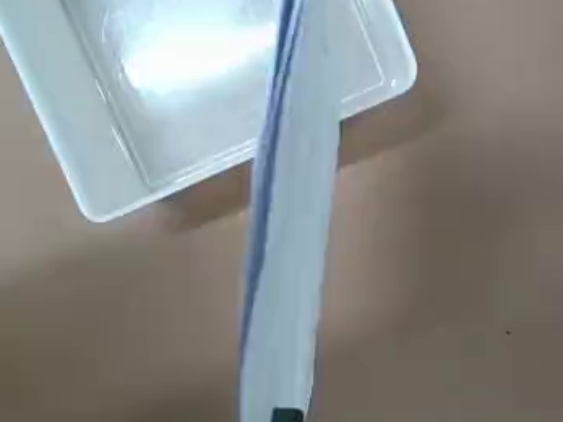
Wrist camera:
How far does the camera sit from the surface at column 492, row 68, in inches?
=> Around 19.1 inches.
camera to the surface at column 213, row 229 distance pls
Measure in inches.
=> Around 20.7 inches.
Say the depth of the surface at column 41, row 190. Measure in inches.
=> Around 21.3 inches.
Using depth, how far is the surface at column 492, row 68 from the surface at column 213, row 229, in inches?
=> Around 10.1 inches.
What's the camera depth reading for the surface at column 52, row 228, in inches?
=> Around 21.4 inches.
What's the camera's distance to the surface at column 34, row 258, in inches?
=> Around 21.6 inches.
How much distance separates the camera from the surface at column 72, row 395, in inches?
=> Around 22.0 inches.
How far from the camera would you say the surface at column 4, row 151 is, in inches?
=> Around 21.3 inches.
